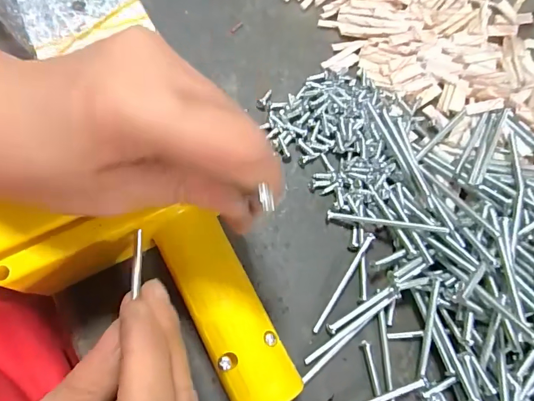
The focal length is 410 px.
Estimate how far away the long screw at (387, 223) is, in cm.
22.5
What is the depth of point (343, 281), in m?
0.222
